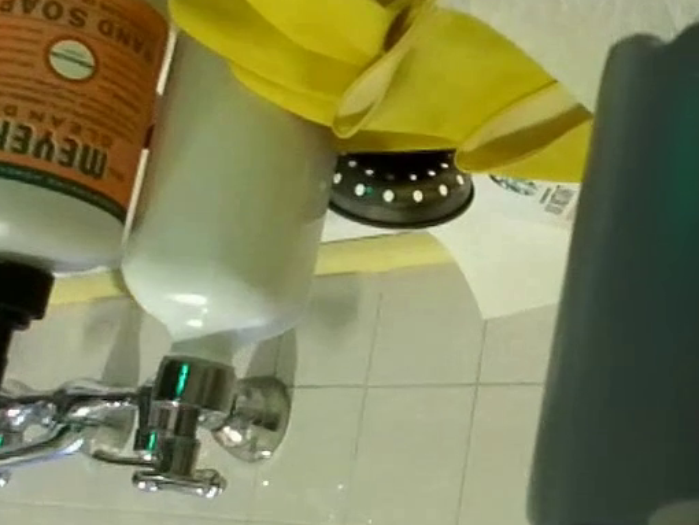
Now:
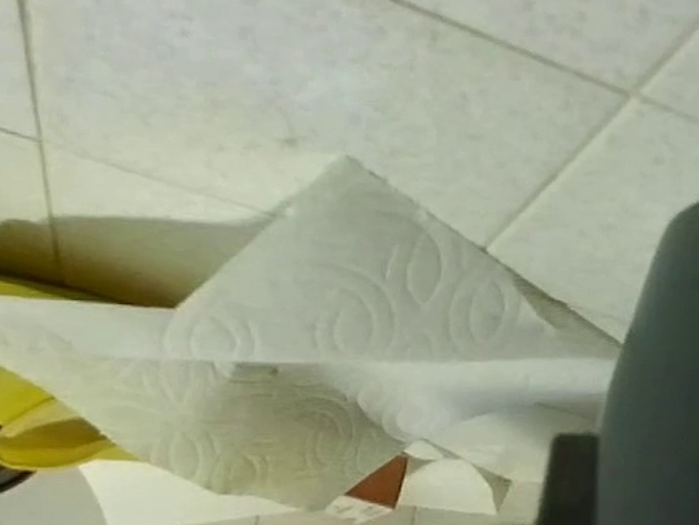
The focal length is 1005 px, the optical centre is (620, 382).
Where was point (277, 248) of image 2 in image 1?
out of view
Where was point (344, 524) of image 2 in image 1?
out of view
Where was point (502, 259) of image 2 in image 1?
out of view
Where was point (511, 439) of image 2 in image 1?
out of view
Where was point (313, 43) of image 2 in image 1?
out of view
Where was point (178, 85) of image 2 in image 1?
out of view
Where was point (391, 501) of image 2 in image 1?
out of view
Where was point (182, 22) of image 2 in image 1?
out of view
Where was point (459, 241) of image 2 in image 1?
out of view
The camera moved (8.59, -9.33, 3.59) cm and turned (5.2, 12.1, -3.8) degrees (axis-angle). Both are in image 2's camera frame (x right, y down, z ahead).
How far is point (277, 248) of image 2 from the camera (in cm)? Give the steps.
Match in image 1: out of view, so can't triangulate
Depth: about 24.7 cm
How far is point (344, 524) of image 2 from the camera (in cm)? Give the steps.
Match in image 1: out of view, so can't triangulate
Depth: about 61.5 cm
